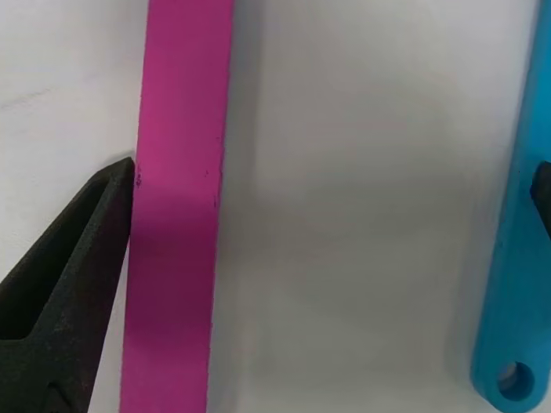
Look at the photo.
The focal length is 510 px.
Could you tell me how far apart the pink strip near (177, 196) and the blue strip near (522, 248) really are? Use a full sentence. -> Between the pink strip near (177, 196) and the blue strip near (522, 248), the distance is 87 mm.
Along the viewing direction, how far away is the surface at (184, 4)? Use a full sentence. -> Judging by eye, the surface at (184, 4) is 120 mm from the camera.
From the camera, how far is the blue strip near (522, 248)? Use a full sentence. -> The depth at the blue strip near (522, 248) is 125 mm.
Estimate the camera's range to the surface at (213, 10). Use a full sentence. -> Relative to the camera, the surface at (213, 10) sits at a depth of 120 mm.
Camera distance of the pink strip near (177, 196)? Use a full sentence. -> The depth at the pink strip near (177, 196) is 119 mm.
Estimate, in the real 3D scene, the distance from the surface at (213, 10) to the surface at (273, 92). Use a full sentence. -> distance from the surface at (213, 10) to the surface at (273, 92) is roughly 24 mm
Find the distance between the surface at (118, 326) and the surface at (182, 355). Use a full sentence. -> The vector from the surface at (118, 326) to the surface at (182, 355) has a length of 21 mm.
